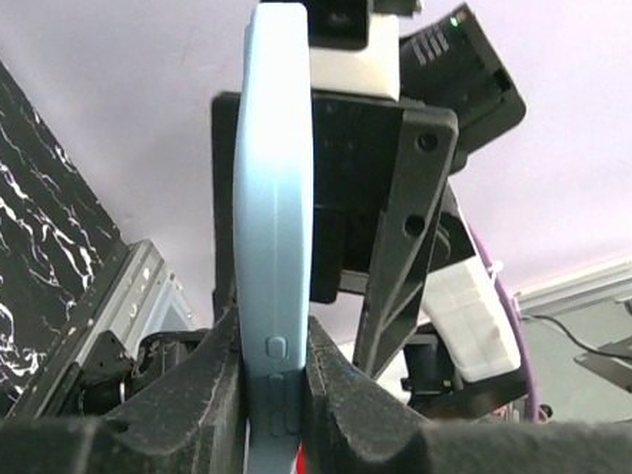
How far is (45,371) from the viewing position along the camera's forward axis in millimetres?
522

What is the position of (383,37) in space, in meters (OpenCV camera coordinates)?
(0.027, -0.079, 0.227)

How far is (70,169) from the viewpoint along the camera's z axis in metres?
0.682

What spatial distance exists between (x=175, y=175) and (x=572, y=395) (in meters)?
2.780

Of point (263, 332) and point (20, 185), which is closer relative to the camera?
point (263, 332)

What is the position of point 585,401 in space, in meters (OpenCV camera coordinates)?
(1.350, 0.827, 2.852)

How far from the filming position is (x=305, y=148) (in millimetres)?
100

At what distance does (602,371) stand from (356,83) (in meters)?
0.637

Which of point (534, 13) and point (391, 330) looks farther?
point (534, 13)

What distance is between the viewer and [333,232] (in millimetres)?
255

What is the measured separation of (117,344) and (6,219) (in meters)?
0.189

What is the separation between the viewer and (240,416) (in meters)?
0.102

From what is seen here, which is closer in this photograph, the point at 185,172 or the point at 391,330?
the point at 391,330

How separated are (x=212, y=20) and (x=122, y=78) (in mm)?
131

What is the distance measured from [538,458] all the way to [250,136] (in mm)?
76

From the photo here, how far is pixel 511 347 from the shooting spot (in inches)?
18.73

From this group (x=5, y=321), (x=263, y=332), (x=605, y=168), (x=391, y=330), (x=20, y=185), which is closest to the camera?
(x=263, y=332)

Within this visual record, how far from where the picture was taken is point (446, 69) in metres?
0.287

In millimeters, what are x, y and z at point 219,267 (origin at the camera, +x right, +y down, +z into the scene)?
(-39, 12, 223)

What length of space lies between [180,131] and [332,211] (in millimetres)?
493

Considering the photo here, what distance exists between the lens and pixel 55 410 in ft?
1.689

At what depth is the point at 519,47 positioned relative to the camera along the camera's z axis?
0.633 meters

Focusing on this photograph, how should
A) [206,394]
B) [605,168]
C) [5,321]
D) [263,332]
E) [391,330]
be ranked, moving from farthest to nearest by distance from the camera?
[605,168], [5,321], [391,330], [263,332], [206,394]
